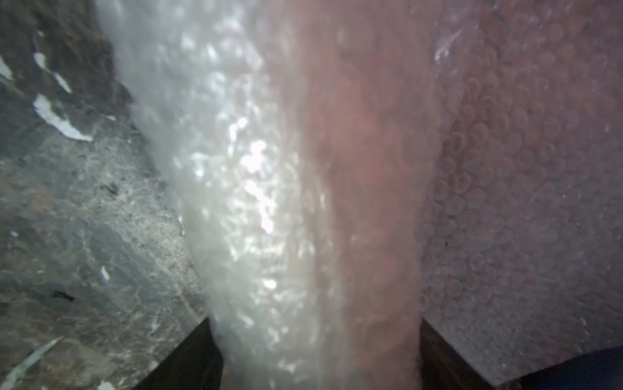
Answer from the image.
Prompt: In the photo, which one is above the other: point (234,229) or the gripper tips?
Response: point (234,229)

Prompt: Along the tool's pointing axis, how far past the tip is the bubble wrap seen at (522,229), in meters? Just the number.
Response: 0.043

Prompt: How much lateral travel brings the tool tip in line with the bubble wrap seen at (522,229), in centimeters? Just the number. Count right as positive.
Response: 12.2

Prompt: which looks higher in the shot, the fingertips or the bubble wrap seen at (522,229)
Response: the bubble wrap seen at (522,229)

